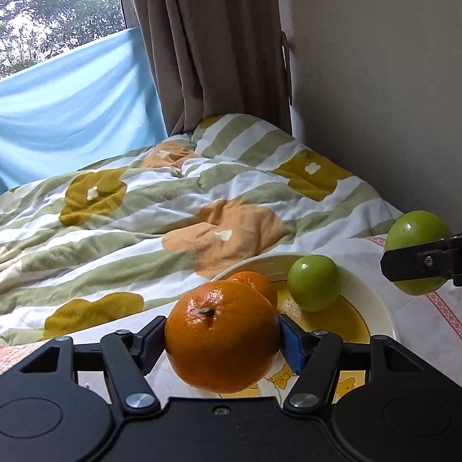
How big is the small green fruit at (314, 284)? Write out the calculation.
Real size ≈ 5.6 cm
Endpoints: (314, 254), (314, 312)
Size in the image = 312 - 254 = 58 px
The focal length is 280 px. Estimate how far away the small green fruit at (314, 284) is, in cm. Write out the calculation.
Distance = focal length × real size / size in the image = 280 × 5.6 / 58 = 27.0 cm
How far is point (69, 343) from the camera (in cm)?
8.8
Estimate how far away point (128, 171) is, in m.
0.81
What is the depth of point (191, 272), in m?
0.58
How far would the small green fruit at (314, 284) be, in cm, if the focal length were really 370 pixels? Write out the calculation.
Distance = focal length × real size / size in the image = 370 × 5.6 / 58 = 35.7 cm
